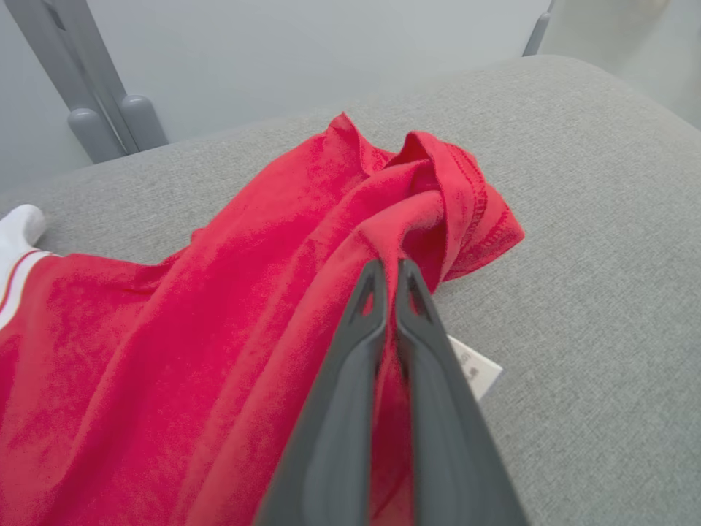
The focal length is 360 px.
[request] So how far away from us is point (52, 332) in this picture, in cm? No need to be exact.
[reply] about 16 centimeters
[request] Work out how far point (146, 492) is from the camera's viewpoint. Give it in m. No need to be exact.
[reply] about 0.14 meters
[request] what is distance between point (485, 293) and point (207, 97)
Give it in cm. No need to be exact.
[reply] about 55 centimeters
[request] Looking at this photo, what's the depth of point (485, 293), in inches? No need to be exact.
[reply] about 8 inches
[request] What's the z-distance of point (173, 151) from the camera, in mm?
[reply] about 288 millimeters
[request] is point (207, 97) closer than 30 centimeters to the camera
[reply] nope
